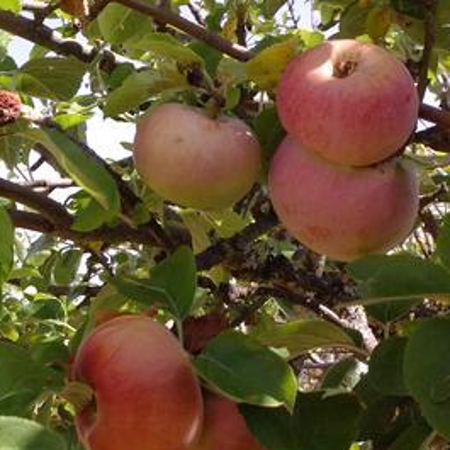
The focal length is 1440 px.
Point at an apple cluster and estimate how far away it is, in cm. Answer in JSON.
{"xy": [345, 150], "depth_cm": 74.0}
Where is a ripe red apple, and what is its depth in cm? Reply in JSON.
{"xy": [138, 399], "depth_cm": 68.3}
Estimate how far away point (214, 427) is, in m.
0.74
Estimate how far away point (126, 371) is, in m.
0.70
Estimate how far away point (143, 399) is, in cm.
68.3
